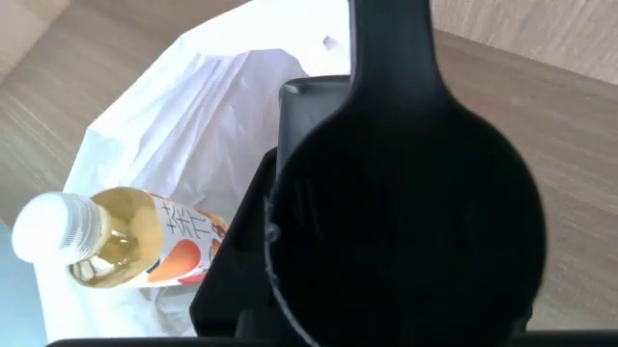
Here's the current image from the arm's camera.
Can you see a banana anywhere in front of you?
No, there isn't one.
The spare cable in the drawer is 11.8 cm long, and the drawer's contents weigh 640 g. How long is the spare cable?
The spare cable is 11.8 cm long.
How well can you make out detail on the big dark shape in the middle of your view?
Very little detail shows there because it is almost completely black.
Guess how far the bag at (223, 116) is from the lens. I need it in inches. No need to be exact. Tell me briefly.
13 inches from the camera.
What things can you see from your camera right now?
I can see a bottle with a white cap, a white plastic bag, some black objects and a brown wood-grain surface.
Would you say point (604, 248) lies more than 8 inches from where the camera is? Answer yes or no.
yes
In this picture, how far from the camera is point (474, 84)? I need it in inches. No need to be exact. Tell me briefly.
Roughly 13 inches from the viewpoint.
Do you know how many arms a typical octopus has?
Eight arms
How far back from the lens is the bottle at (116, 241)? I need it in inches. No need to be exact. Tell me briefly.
8 inches, roughly.
